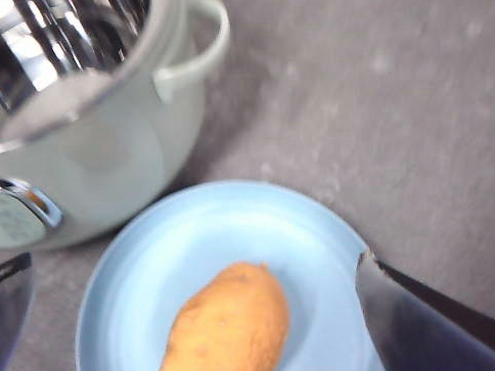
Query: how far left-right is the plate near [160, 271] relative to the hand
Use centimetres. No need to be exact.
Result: 3 to the left
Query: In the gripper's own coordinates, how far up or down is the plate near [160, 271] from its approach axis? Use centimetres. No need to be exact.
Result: 11 down
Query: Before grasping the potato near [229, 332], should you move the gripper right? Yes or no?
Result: yes
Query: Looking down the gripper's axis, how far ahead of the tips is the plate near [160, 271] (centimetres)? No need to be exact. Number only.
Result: 17
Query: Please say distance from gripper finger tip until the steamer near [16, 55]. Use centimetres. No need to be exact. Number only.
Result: 33
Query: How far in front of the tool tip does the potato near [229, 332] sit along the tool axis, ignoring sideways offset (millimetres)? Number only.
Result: 89
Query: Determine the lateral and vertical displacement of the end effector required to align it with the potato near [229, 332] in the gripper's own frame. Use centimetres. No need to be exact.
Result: 2 to the right, 10 down
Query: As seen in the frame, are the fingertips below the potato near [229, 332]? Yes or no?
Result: no
